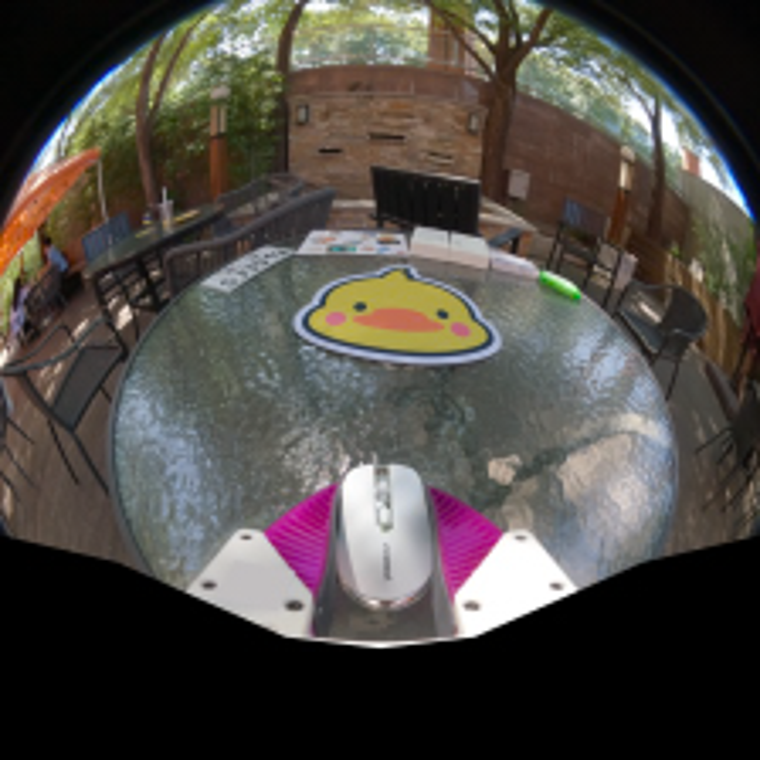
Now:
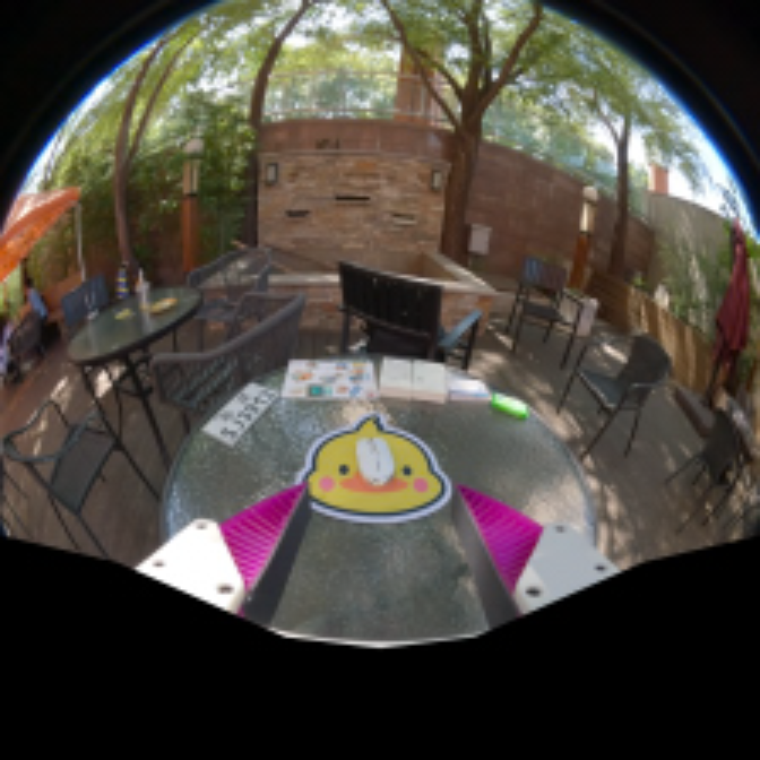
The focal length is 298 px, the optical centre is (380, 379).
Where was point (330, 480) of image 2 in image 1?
[341, 315]
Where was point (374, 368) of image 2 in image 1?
[406, 236]
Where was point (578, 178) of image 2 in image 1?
[615, 139]
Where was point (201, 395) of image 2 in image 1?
hidden
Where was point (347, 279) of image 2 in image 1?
[381, 185]
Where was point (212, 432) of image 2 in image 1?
[210, 284]
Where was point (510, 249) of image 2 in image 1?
[549, 197]
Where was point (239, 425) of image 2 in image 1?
[242, 275]
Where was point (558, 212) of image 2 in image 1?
[596, 168]
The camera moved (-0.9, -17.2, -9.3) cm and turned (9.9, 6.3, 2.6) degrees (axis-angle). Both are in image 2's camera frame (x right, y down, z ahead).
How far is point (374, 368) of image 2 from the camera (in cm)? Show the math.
Same point in image 1: (406, 236)
Lens distortion: too large to triangulate
Depth ≈ 73.1 cm
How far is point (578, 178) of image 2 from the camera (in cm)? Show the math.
Same point in image 1: (615, 139)
Lens distortion: too large to triangulate
Depth ≈ 339.8 cm
